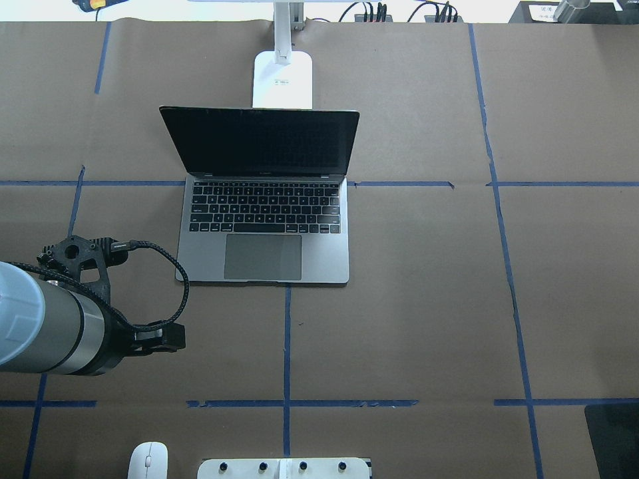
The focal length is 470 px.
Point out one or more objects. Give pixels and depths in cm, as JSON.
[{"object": "silver grey laptop", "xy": [265, 197], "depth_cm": 87.7}, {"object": "black mouse pad", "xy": [626, 444], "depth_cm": 73.9}, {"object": "white computer mouse", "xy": [148, 459], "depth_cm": 70.5}]
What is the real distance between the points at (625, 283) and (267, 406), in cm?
66.5
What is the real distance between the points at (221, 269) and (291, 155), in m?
0.26
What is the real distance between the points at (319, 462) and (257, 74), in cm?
73.4
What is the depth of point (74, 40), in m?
1.02
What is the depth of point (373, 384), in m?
0.77
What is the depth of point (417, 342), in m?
0.79
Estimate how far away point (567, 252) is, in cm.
85.4
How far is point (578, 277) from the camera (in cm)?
83.6
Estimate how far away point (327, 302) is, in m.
0.82
